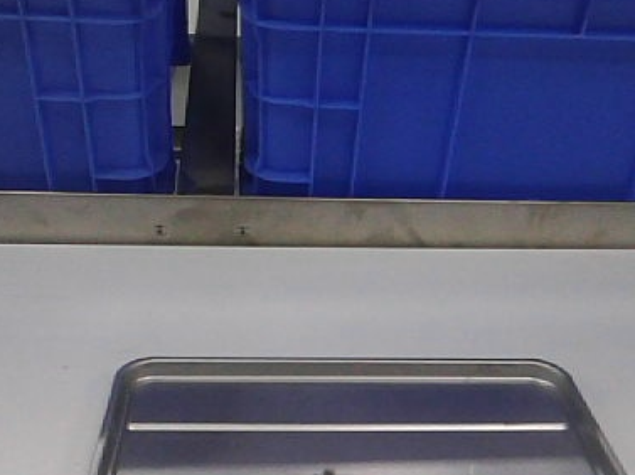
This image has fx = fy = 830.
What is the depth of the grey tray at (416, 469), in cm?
37.2
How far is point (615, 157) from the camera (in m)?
0.573
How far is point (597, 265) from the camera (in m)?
0.577
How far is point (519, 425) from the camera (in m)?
0.413
